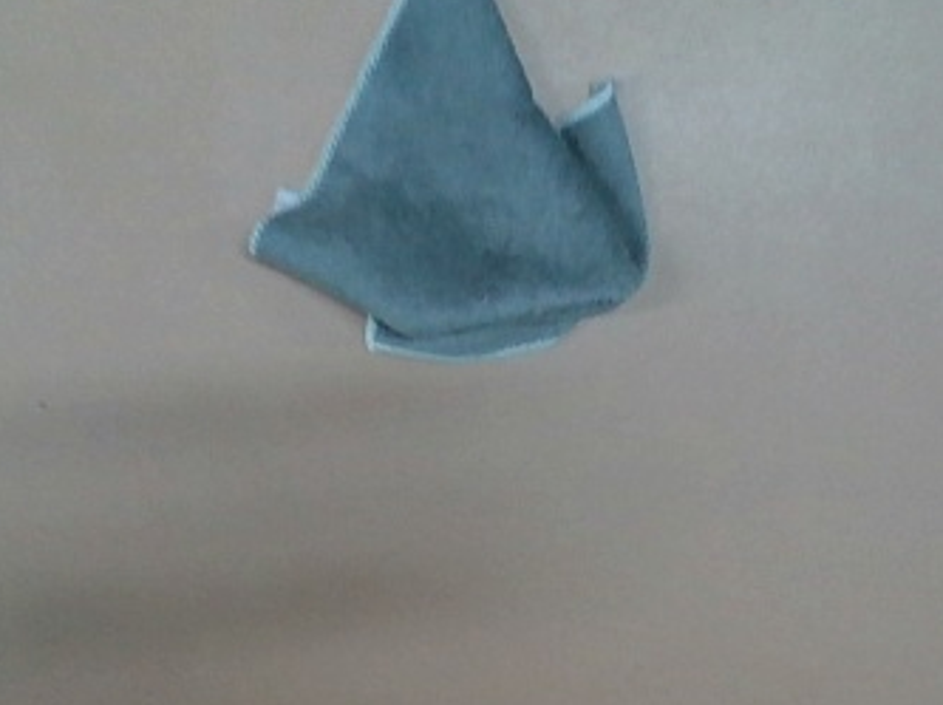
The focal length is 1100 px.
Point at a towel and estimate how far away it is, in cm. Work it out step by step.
Pixel: (474, 193)
Edge pixels: (347, 110), (645, 280)
Size in the image = √((645 - 347)² + (280 - 110)²) = 343 px
Real size ≈ 17.5 cm
Depth = focal length × real size / size in the image = 1100 × 17.5 / 343 = 56.1 cm
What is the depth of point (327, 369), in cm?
59.0
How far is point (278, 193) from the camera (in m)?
0.567
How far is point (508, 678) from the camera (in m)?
0.631
